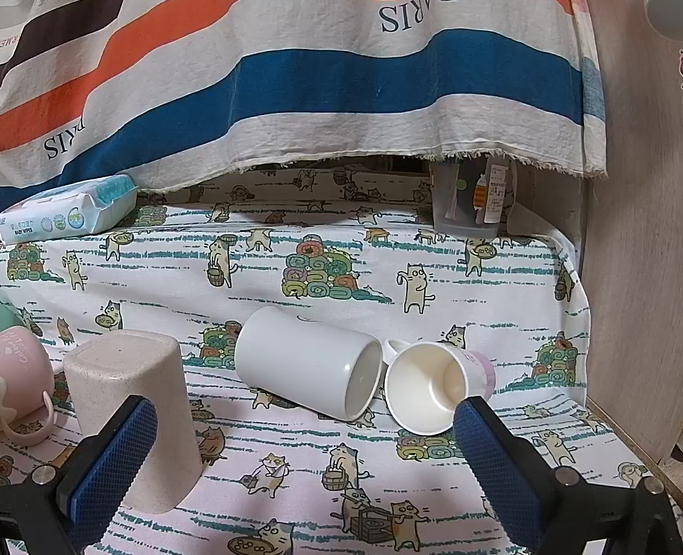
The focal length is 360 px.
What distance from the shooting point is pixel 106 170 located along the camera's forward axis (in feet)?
1.351

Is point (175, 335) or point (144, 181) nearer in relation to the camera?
point (175, 335)

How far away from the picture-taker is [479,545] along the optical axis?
6.44 inches

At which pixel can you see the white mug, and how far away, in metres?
(309, 361), 0.284 metres

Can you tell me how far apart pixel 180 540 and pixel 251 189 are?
0.445 m

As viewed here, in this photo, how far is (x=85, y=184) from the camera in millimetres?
373

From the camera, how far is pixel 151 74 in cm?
34.1

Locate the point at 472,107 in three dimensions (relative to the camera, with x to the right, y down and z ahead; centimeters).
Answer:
(11.4, -14.4, 26.7)

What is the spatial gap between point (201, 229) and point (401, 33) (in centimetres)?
31.3

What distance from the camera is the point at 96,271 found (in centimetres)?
34.8

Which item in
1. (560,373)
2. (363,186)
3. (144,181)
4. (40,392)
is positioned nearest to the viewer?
(40,392)

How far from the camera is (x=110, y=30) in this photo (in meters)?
0.346

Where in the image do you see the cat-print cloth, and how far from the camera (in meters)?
(481, 274), 0.369 meters

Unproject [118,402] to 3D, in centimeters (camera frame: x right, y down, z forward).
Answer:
(-11.5, 6.5, 15.2)

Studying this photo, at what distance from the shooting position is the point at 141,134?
1.230 ft

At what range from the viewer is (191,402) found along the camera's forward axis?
12.01 inches

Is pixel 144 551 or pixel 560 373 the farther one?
pixel 560 373

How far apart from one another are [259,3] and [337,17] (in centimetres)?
7.8

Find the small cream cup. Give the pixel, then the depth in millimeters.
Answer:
(434, 388), 349 millimeters

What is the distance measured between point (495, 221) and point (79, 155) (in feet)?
1.856
